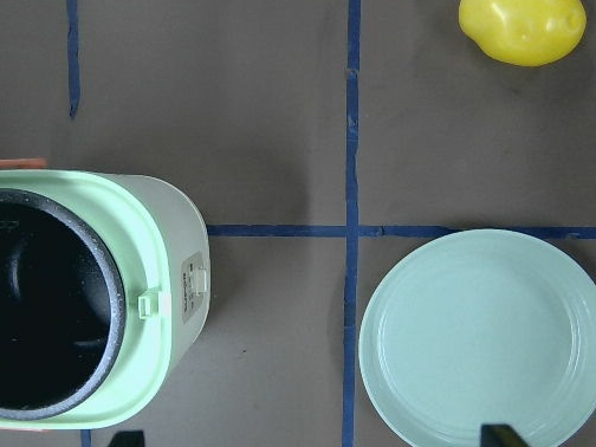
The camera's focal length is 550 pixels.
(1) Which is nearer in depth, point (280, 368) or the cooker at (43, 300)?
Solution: the cooker at (43, 300)
